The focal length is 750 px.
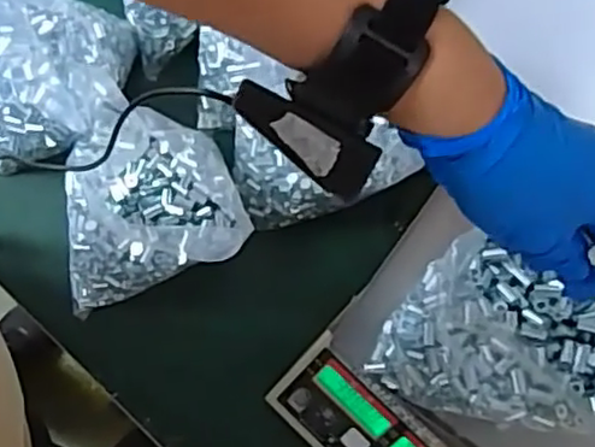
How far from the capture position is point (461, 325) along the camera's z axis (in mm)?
521

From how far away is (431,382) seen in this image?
53.6 cm

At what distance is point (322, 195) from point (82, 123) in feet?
0.717

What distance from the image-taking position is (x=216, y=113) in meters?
0.731

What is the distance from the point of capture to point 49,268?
690 mm

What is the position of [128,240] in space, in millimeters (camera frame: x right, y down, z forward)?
(-141, 14, 617)

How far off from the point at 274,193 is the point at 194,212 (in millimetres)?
76

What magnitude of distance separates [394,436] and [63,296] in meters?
0.321

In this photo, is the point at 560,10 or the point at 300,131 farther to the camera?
the point at 560,10

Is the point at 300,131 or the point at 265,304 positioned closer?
the point at 300,131

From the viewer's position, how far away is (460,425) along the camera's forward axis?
0.572 metres

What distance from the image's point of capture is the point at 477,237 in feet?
1.793

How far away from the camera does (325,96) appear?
336mm

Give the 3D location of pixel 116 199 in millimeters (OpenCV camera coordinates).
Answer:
(-154, -21, 629)

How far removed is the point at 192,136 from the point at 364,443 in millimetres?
298

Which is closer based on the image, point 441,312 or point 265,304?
point 441,312

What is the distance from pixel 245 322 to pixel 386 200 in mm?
171

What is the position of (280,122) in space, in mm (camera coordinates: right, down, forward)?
(-8, -45, 340)

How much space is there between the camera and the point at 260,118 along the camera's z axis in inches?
13.51

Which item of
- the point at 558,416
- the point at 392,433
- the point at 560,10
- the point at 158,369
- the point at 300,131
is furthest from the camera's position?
the point at 560,10

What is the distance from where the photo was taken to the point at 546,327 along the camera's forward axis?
0.512 meters

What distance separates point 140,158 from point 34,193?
0.473ft

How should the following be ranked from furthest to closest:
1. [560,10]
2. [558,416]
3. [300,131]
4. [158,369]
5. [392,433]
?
[560,10]
[158,369]
[392,433]
[558,416]
[300,131]
